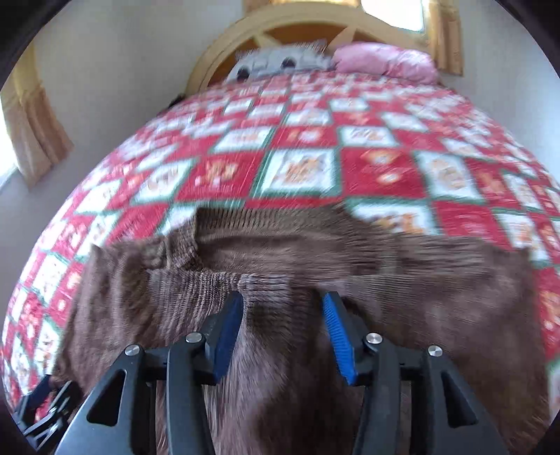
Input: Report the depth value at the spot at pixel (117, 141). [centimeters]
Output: About 114 centimeters from the camera.
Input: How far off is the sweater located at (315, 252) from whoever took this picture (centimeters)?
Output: Approximately 15 centimeters.
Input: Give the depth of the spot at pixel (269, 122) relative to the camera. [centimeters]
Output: 35 centimeters.
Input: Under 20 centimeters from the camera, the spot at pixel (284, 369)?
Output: yes
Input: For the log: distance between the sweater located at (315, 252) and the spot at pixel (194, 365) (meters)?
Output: 0.11 meters
